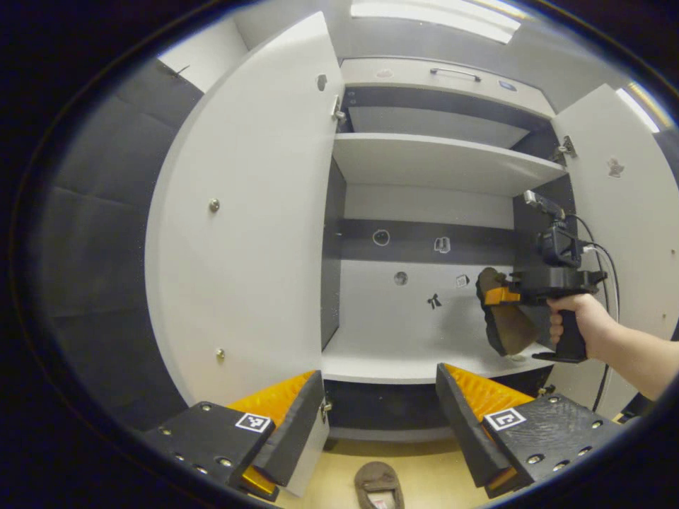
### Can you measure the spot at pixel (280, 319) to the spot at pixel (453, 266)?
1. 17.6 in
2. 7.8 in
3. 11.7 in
1

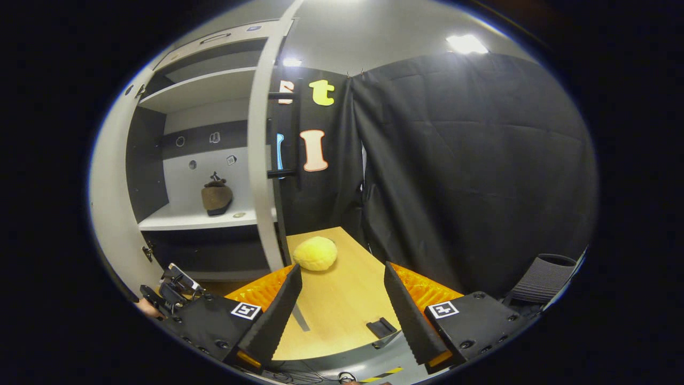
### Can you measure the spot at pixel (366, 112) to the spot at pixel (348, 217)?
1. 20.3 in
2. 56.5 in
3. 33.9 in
3

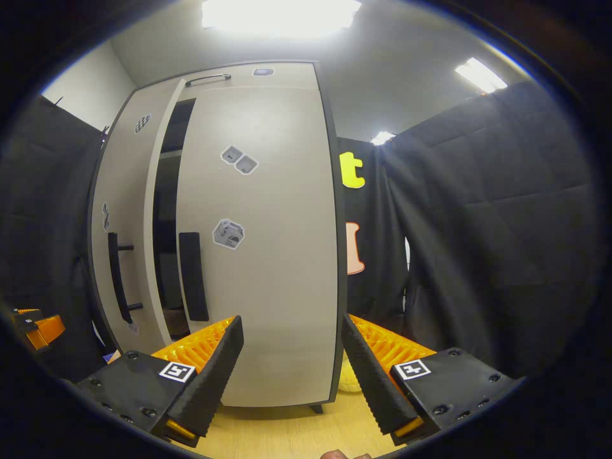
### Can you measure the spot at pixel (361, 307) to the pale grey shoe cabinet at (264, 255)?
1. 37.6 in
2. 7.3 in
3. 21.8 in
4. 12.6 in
1

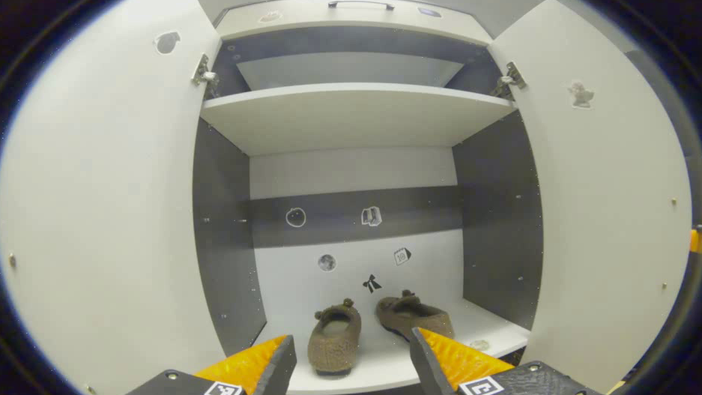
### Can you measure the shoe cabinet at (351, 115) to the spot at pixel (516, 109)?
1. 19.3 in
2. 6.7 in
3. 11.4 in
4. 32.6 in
3

